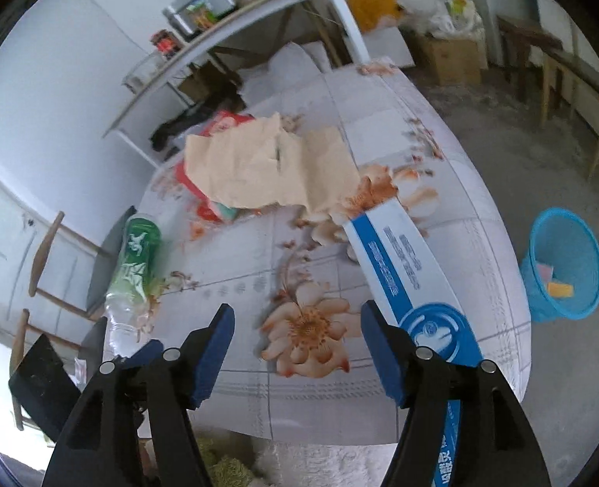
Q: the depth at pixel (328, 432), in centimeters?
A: I'd estimate 13.6 cm.
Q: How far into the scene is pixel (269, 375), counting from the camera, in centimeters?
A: Roughly 18.0 cm from the viewpoint.
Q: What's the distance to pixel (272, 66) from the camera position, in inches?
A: Approximately 40.6 in.
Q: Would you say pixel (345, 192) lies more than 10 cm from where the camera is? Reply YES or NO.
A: YES
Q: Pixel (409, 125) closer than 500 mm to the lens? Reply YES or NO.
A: YES
